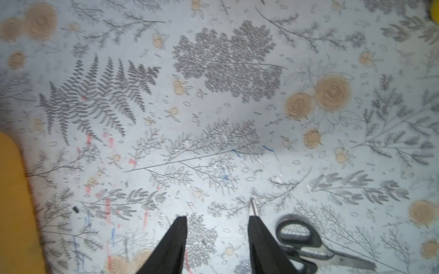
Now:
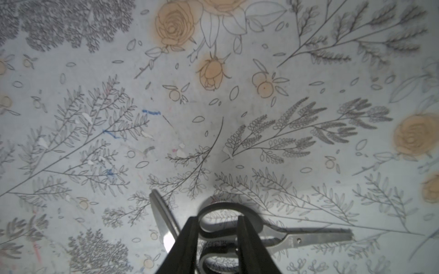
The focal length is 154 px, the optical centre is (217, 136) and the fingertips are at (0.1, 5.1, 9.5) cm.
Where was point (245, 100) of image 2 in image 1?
[328, 160]
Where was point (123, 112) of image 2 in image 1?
[250, 142]
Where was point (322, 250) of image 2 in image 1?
[353, 273]
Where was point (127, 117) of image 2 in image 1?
[251, 147]
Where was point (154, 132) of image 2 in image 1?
[266, 161]
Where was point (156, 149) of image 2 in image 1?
[263, 172]
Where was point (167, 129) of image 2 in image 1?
[275, 162]
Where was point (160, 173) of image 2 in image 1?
[260, 188]
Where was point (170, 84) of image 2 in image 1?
[285, 136]
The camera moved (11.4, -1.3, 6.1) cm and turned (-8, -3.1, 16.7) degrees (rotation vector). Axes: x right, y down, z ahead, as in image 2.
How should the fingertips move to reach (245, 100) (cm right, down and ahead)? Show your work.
Same point in image 1: (328, 160)
Lens distortion: small
With the camera's turn undone = (328, 160) rotated by (8, 3.1, -16.7) degrees = (341, 104)
Disparity in x = 341 - 245 = 96 px
Pixels from centre = 341 - 217 = 124 px
Depth = (focal length * move right - pixels from centre * move ahead) / disparity = (154 * 11.4 - 124 * 6.1) / 96 = (1755.6 - 756.4) / 96 = 999.2 / 96 = 10.4 cm
Right of the camera = (x - centre x) * depth / focal length = (245 - 217) * 10.4 / 154 = 1.9 cm
Down from the camera = (y - centre y) * depth / focal length = (100 - 136) * 10.4 / 154 = -2.4 cm
Offset = (right, down, depth) - fingertips = (1.9, -2.4, 10.4) - (0.1, 5.1, 9.5) = (1.8, -7.5, 0.9) cm
Between the fingers? no
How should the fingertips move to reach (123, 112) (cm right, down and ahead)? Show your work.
Same point in image 1: (250, 142)
Lens distortion: small
With the camera's turn undone = (250, 142) rotated by (8, 3.1, -16.7) degrees = (256, 109)
Disparity in x = 256 - 123 = 133 px
Pixels from centre = 256 - 217 = 39 px
Depth = (focal length * move right - pixels from centre * move ahead) / disparity = (154 * 11.4 - 39 * 6.1) / 133 = (1755.6 - 237.9) / 133 = 1517.7 / 133 = 11.4 cm
Right of the camera = (x - centre x) * depth / focal length = (123 - 217) * 11.4 / 154 = -7.0 cm
Down from the camera = (y - centre y) * depth / focal length = (112 - 136) * 11.4 / 154 = -1.8 cm
Offset = (right, down, depth) - fingertips = (-7.0, -1.8, 11.4) - (0.1, 5.1, 9.5) = (-7.1, -6.9, 1.9) cm
Between the fingers? no
